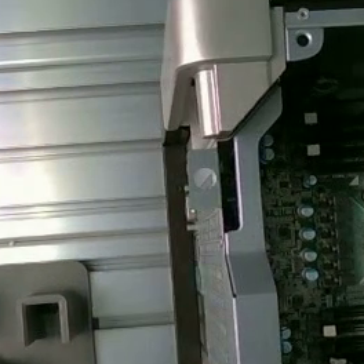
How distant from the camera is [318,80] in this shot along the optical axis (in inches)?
12.83

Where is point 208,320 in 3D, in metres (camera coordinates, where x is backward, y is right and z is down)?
(-0.295, 0.015, 0.076)

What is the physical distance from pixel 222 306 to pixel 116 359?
0.508ft

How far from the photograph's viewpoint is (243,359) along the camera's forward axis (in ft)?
0.653

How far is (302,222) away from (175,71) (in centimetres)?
17.2

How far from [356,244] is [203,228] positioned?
4.80 inches

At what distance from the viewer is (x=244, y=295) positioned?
0.662 ft

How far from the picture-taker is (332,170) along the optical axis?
0.364 meters

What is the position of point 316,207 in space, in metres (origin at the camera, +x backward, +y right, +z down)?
(-0.361, 0.088, 0.017)

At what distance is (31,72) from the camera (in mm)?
380

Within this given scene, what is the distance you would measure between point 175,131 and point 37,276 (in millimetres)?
134

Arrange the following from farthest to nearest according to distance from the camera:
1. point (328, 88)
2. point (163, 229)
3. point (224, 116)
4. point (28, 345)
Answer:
point (163, 229) → point (328, 88) → point (28, 345) → point (224, 116)

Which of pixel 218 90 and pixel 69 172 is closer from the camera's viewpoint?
pixel 218 90

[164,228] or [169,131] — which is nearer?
[169,131]

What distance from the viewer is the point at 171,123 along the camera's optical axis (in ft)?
1.003

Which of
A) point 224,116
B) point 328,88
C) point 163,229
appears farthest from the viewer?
point 163,229

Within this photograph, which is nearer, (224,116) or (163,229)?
(224,116)

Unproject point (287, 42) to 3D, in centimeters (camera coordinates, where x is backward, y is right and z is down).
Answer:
(-21.8, 4.0, -5.3)

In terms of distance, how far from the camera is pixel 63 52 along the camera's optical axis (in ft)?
1.254

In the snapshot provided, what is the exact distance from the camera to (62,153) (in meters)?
0.374

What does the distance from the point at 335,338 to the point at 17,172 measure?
0.237 m

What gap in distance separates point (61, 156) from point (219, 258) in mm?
179

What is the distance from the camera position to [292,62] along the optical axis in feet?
0.721
